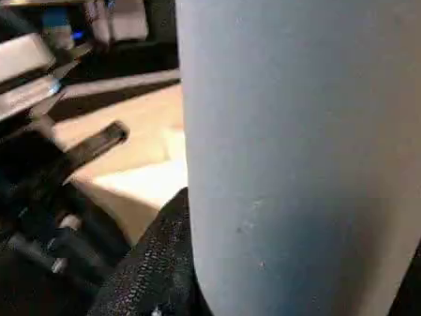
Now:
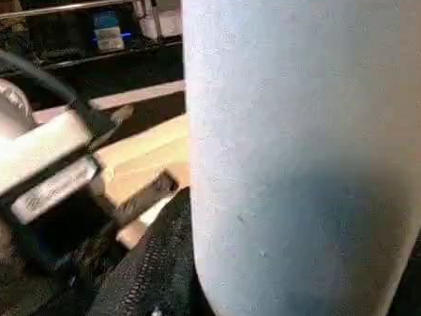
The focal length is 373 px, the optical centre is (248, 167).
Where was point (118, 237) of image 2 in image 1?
[72, 176]
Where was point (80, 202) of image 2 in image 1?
[31, 136]
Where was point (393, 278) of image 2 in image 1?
on the gripper
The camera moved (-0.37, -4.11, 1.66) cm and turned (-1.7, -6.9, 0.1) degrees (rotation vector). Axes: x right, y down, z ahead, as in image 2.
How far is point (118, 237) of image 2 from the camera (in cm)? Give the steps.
Same point in image 1: (72, 176)
Lens distortion: small
Without the rotation = (72, 176) rotated by (1.7, 6.9, -0.1) degrees = (124, 165)
Disparity in y = 165 - 237 = -72 px
Pixels from centre = 165 - 167 = -2 px
Depth = (focal length * move down - pixels from centre * move ahead) / disparity = (373 * (-4.11) - (-2) * 1.66) / (-72) = (-1533.03 - (-3.32)) / (-72) = -1529.71 / (-72) = 21.2 cm
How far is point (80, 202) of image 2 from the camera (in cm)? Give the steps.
Same point in image 1: (31, 136)
Lens distortion: small
Without the rotation = (31, 136) rotated by (1.7, 6.9, -0.1) degrees = (87, 127)
Disparity in y = 127 - 202 = -75 px
Pixels from centre = 127 - 167 = -40 px
Depth = (focal length * move down - pixels from centre * move ahead) / disparity = (373 * (-4.11) - (-40) * 1.66) / (-75) = (-1533.03 - (-66.4)) / (-75) = -1466.63 / (-75) = 19.6 cm
